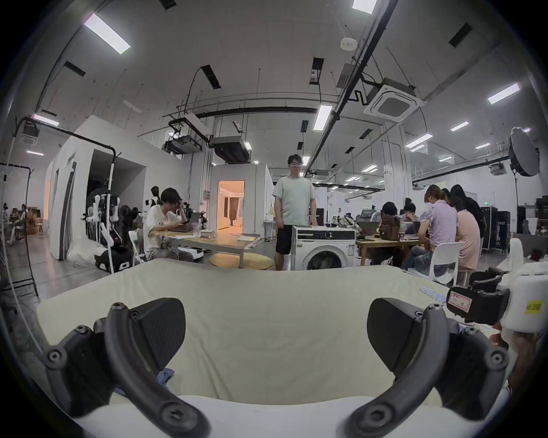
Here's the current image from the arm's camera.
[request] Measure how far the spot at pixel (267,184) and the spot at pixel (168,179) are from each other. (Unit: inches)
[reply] 154.9
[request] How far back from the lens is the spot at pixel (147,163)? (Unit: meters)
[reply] 3.708
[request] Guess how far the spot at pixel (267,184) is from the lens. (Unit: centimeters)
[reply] 682.8
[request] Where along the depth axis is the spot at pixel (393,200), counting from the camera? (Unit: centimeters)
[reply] 535.2
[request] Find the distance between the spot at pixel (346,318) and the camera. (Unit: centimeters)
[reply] 50.4
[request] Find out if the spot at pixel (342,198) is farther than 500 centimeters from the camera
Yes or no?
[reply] yes
